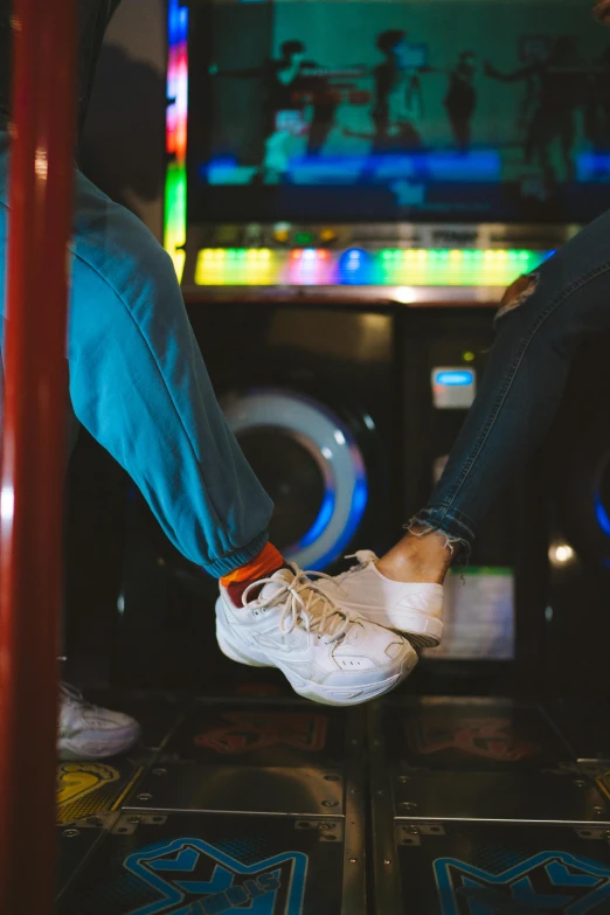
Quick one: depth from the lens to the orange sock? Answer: around 5.0 ft
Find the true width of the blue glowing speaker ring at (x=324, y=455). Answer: around 1.0 ft
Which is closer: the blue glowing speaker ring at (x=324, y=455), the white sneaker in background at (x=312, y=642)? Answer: the white sneaker in background
